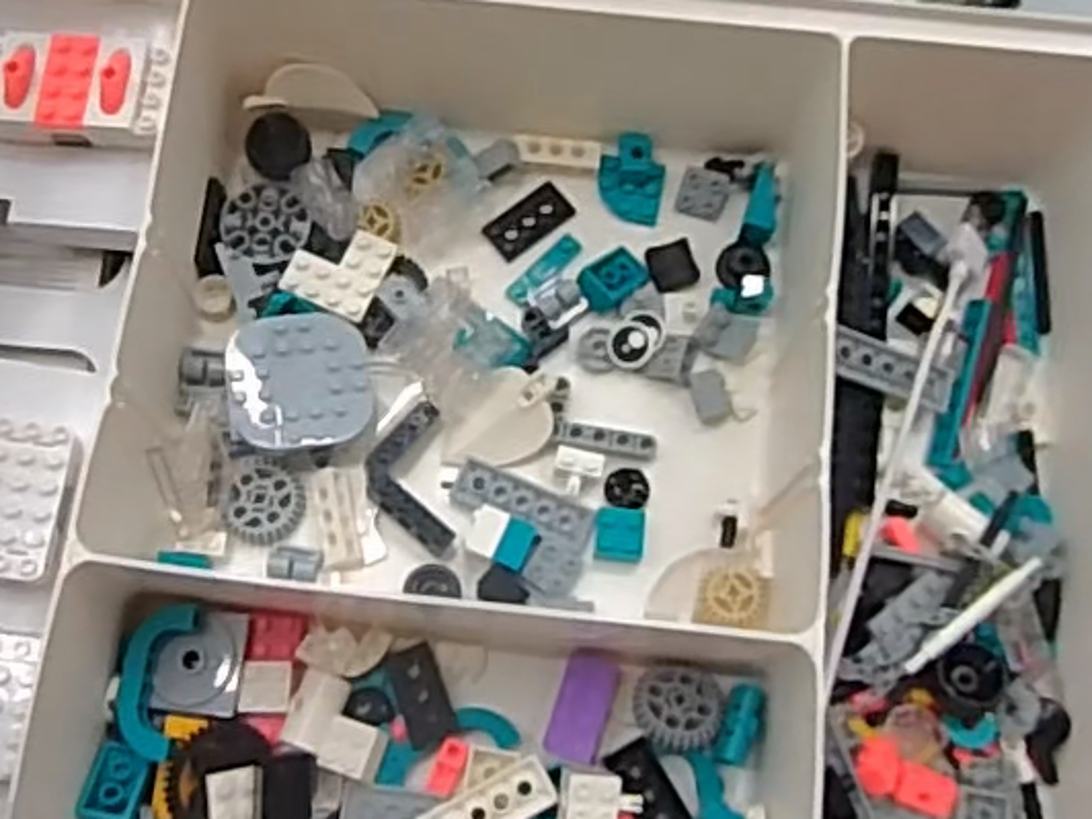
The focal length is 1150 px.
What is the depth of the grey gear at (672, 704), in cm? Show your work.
Endpoints: (631, 707), (724, 707)
Actual span ≈ 3.0 cm
Span in pixels = 724 - 631 = 93 px
Distance from the camera = focal length × actual span / span in pixels = 1150 × 3.0 / 93 = 37.1 cm
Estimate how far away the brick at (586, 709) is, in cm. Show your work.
Endpoints: (599, 652), (564, 766)
Actual span ≈ 3.8 cm
Span in pixels = √((599 - 564)² + (766 - 652)²) = 119 px
Distance from the camera = focal length × actual span / span in pixels = 1150 × 3.8 / 119 = 36.7 cm
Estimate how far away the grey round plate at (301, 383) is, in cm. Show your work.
Endpoints: (224, 383), (375, 384)
Actual span ≈ 5.1 cm
Span in pixels = √((375 - 224)² + (384 - 383)²) = 151 px
Distance from the camera = focal length × actual span / span in pixels = 1150 × 5.1 / 151 = 38.8 cm
